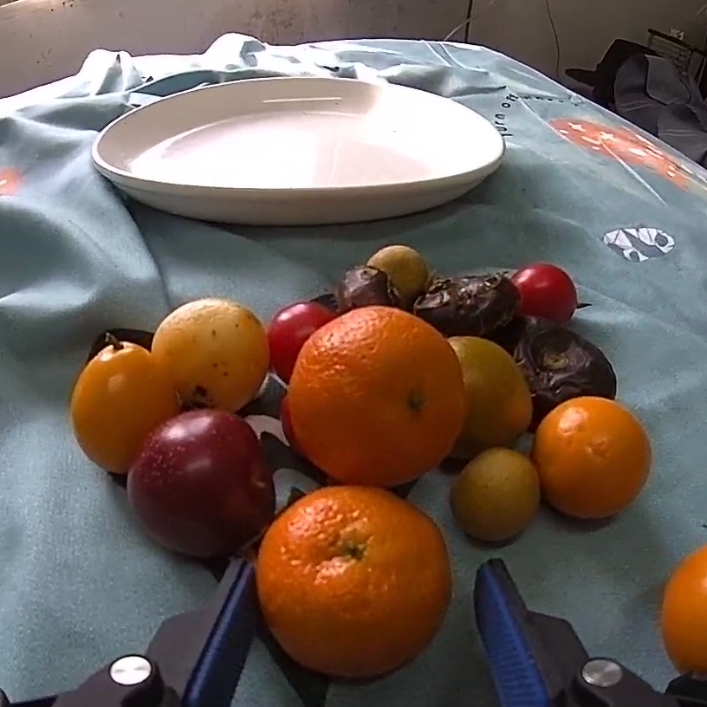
Prompt: Judging by the image, how wide do you think the small green-brown fruit is?
Response: 1 inch

Prompt: Measure the straight-line distance from the small green-brown fruit at pixel (493, 492) to the dark red plum at pixel (200, 481).
1. 3 inches 2. 5 inches
Response: 1

